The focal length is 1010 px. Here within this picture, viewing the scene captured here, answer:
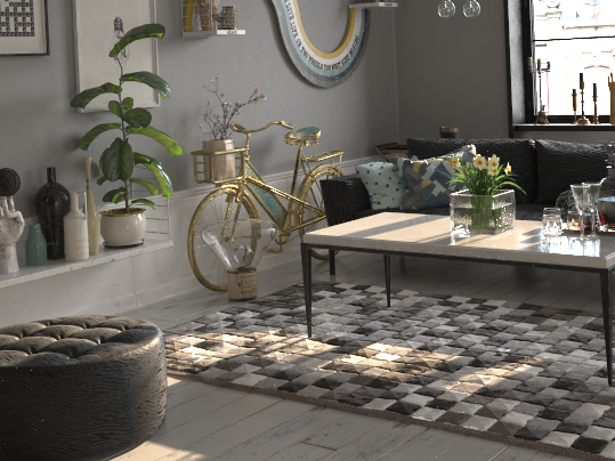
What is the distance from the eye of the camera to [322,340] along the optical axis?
4.74 meters

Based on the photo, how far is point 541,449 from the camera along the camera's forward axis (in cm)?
341

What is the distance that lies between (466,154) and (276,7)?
155 cm

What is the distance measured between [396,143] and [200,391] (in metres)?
3.86

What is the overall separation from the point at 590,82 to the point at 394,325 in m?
35.5

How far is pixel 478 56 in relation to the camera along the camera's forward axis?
7.25 metres

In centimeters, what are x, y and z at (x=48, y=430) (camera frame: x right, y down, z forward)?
(-84, 64, 342)

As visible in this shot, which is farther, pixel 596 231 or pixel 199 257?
pixel 199 257

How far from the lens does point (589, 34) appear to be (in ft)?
125

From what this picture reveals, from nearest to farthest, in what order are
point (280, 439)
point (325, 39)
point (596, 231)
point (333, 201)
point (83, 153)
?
point (280, 439) < point (596, 231) < point (83, 153) < point (333, 201) < point (325, 39)

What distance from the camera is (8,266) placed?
15.5ft

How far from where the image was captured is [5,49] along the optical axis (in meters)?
4.79

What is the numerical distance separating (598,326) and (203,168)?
235 centimetres

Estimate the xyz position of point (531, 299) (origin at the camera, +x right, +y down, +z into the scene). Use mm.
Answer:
(1179, 357, 5424)

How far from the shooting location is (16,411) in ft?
11.2

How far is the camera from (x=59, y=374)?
340 cm

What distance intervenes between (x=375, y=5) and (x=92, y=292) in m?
2.95

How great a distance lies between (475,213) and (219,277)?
2158 millimetres

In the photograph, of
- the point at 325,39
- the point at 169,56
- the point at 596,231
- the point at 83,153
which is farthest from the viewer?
the point at 325,39

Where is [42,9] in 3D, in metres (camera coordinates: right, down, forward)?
(-1.32, -1.10, 4.95)

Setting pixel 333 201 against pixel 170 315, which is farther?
pixel 333 201

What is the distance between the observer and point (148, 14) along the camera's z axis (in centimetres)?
553

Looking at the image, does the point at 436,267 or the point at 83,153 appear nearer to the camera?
the point at 83,153
